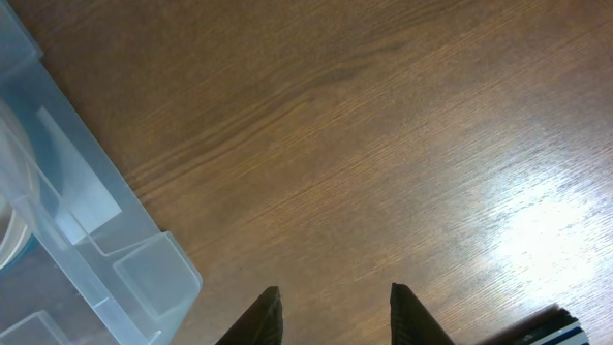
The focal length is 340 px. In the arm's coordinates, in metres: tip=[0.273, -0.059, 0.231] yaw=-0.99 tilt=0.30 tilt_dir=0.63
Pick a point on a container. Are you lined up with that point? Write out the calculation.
Container: at (65, 210)
Spot straight below the gripper: (332, 185)
Offset right in the picture ≈ -0.272 m
Offset up in the picture ≈ -0.027 m
Picture right, in the arm's axes = (cos(yaw), sin(yaw)) = (cos(-0.99), sin(-0.99)) = (0.549, -0.836)
Picture up, in the arm's axes = (-sin(yaw), cos(yaw)) = (0.836, 0.549)
Move = offset right * picture right + offset up * picture up = -0.272 * (0.549, -0.836) + (-0.027) * (0.836, 0.549) = (-0.172, 0.213) m
Target = tip + move = (0.273, -0.059) + (-0.172, 0.213) = (0.101, 0.154) m
Distance to move = sqrt((-0.172)^2 + 0.213^2) = 0.274 m
Lined up (within 0.02 m)? 0.274 >= 0.02, so no
